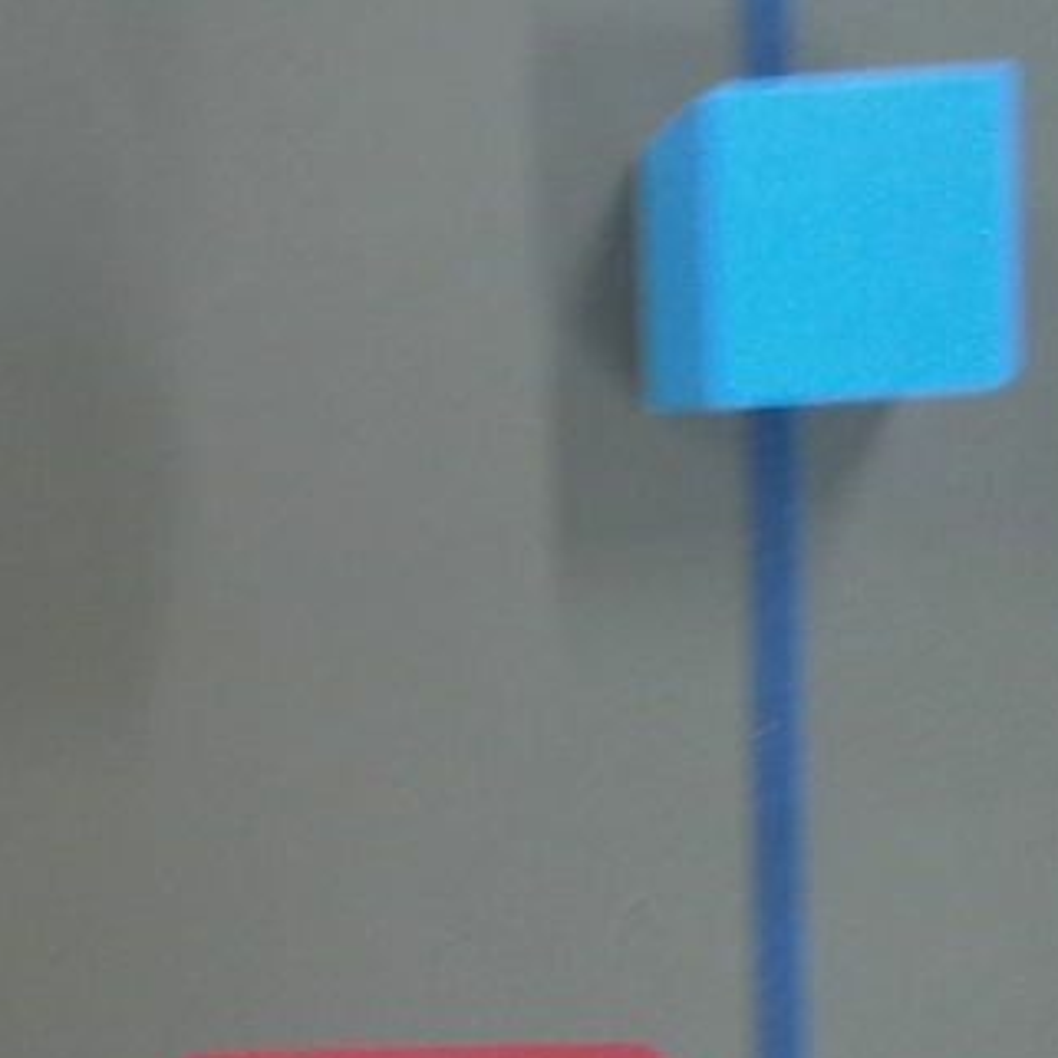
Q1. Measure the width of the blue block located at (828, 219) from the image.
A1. 6.5 cm.

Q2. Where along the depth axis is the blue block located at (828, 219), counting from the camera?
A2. 24.1 cm.

